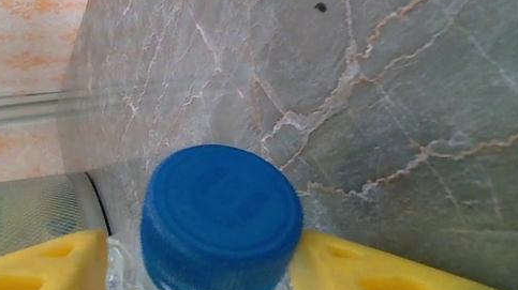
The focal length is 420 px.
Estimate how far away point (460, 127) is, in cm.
6.9
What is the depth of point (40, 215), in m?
0.33
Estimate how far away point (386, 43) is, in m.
0.08
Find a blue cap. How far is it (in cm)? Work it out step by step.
Position in the image: (222, 213)
Edges: (143, 206), (291, 255)
Apparent size = √((291 - 143)² + (255 - 206)²) = 156 px
Real size ≈ 3.0 cm
Depth = focal length · real size / apparent size = 420 · 3.0 / 156 = 8.1 cm
